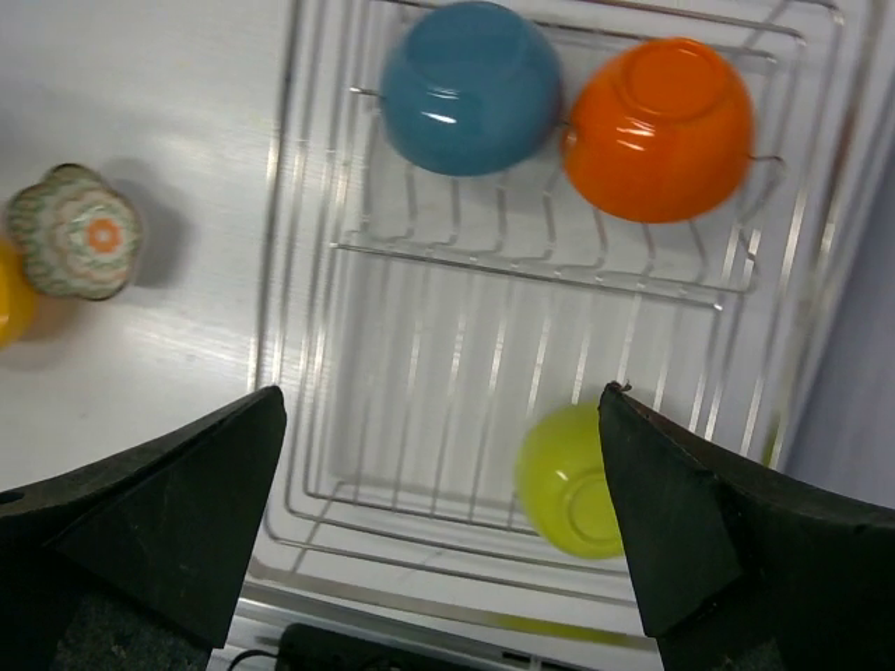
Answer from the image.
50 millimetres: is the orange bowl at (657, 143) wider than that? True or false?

true

